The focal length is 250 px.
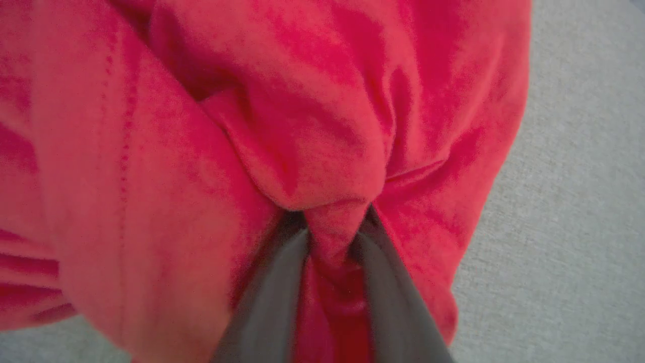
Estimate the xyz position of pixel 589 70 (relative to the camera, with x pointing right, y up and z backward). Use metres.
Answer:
(0.139, 0.053, -0.119)

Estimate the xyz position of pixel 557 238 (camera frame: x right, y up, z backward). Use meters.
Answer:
(0.109, -0.031, -0.109)

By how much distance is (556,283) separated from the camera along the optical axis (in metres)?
0.11

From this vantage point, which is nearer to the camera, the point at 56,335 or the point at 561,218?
the point at 56,335

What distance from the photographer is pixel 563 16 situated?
0.12m

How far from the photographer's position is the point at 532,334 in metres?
0.11

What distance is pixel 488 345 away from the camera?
0.10 metres

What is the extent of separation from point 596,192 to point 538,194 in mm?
37

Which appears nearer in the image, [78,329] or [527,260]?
[78,329]

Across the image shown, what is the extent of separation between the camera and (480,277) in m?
0.10

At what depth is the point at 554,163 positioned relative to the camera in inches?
4.36

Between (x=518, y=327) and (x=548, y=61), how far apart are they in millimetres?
126

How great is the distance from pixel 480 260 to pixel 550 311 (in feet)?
0.15

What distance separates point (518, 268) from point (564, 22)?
5.00 inches

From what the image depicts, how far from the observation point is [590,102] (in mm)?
117

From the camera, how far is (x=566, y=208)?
111 mm

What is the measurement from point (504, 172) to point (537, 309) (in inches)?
2.57

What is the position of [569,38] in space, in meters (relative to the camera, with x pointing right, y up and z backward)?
(0.127, 0.069, -0.119)

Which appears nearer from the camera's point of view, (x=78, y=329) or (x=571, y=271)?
(x=78, y=329)

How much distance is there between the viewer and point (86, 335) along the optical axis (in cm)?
8.6

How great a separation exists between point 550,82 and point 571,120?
0.83 inches
